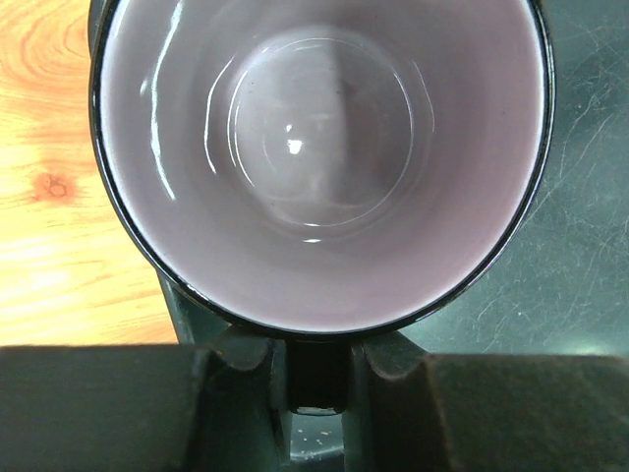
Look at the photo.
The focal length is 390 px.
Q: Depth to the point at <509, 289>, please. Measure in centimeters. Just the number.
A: 18.3
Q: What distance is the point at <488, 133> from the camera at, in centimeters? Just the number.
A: 9.5
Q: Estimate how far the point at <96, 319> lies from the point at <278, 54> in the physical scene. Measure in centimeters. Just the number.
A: 13.3
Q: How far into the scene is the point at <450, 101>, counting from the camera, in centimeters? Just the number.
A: 10.7
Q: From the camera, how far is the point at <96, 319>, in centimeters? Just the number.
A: 16.5
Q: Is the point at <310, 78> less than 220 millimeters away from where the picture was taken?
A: Yes
